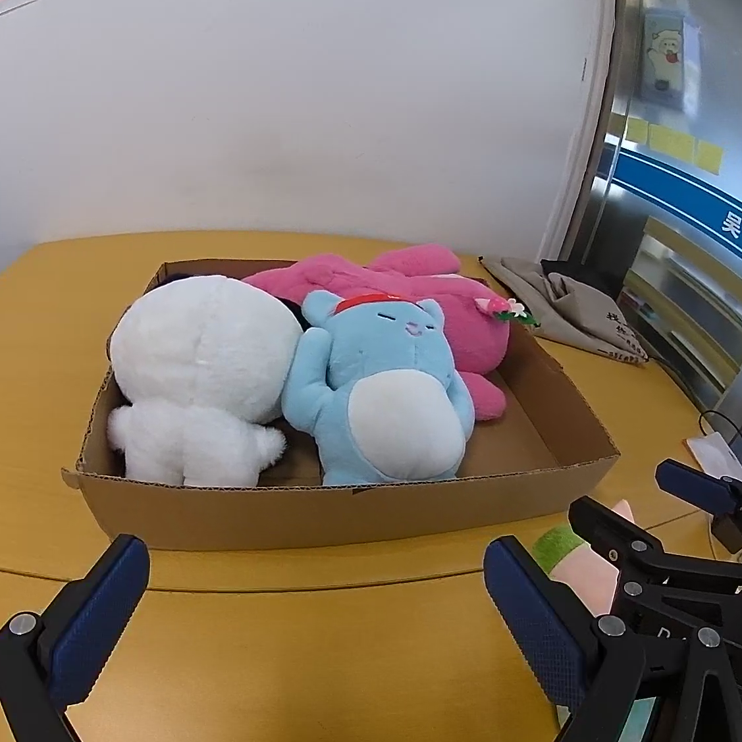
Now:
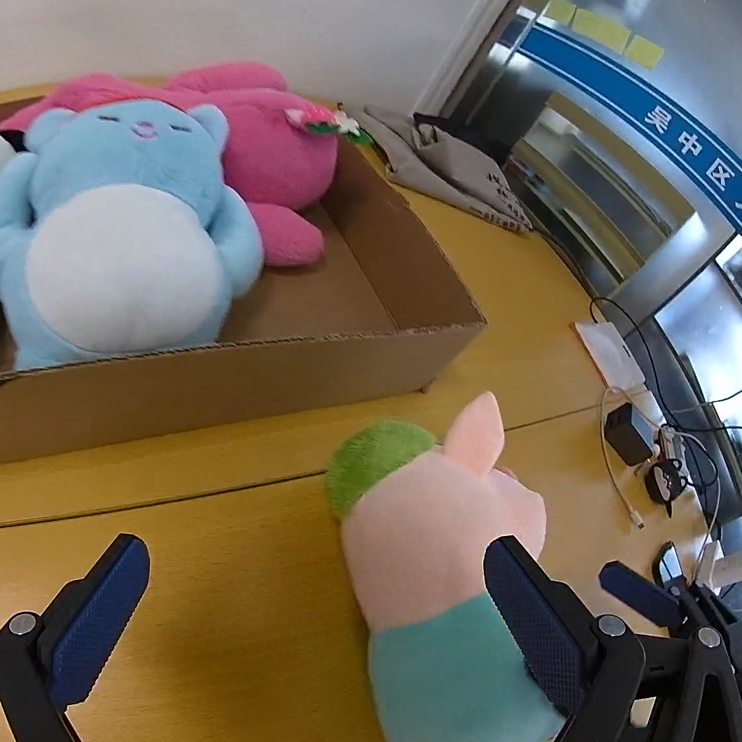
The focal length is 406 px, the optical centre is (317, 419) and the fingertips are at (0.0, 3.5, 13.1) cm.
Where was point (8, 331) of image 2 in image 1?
[316, 456]
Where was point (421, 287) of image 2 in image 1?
[575, 432]
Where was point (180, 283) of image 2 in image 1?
[448, 437]
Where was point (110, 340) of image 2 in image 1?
[404, 471]
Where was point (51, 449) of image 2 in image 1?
[347, 540]
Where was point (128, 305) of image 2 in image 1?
[422, 451]
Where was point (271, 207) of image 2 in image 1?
[471, 375]
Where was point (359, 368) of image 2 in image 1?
[543, 492]
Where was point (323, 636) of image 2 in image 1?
[518, 674]
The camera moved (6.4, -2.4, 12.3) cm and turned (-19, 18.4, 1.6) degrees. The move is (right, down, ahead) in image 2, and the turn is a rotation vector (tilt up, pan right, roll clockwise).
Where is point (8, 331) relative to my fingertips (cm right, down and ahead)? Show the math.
Same point in image 1: (316, 456)
Lens distortion: too large to triangulate
Depth ≈ 19.9 cm
Right of the camera ≈ -19.8 cm
Down from the camera ≈ -5.7 cm
From the fingertips = (right, down, depth) - fingertips = (-19.8, -5.7, 19.9) - (0.0, 3.5, 13.1) = (-19.8, -9.2, 6.8) cm
Between the fingers? no
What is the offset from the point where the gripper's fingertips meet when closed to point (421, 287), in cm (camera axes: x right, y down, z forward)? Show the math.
Same point in image 1: (575, 432)
Lens distortion: too large to triangulate
Depth ≈ 29.2 cm
Right of the camera ≈ 8.0 cm
Down from the camera ≈ -10.2 cm
From the fingertips = (right, down, depth) - fingertips = (8.0, -10.2, 29.2) - (0.0, 3.5, 13.1) = (8.0, -13.7, 16.1) cm
Between the fingers? no
